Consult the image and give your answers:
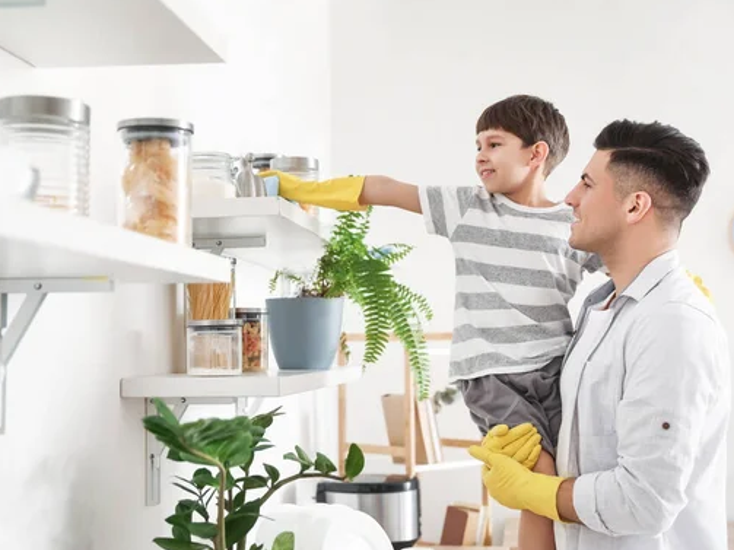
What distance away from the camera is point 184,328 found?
161 centimetres

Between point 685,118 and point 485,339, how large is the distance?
8.20 ft

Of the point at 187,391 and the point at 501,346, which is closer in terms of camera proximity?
the point at 187,391

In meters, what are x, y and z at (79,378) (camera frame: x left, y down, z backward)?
(0.35, 0.13, -1.19)

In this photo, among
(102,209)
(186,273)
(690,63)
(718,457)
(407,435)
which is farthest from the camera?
(690,63)

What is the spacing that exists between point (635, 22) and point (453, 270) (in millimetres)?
1260

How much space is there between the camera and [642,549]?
157 centimetres

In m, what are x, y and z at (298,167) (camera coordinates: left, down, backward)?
(0.12, -0.19, -1.67)

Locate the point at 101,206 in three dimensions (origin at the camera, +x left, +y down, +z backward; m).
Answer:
(0.35, -0.09, -1.26)

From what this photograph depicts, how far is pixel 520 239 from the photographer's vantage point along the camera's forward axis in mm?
1740

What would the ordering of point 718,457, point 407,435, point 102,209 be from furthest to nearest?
point 407,435 → point 718,457 → point 102,209

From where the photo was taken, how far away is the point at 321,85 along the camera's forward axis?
3271mm

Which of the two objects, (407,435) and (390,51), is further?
(390,51)

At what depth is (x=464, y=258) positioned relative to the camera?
1.78 meters

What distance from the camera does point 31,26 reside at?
93 centimetres

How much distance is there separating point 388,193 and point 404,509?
4.31 ft

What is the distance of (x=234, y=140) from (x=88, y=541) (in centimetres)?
96

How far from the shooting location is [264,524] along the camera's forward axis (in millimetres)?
1699

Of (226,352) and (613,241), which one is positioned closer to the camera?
(226,352)

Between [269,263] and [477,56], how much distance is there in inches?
86.8

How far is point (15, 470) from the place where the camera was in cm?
103

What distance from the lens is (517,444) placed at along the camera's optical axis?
5.47 ft

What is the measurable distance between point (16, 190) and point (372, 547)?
1.20 m
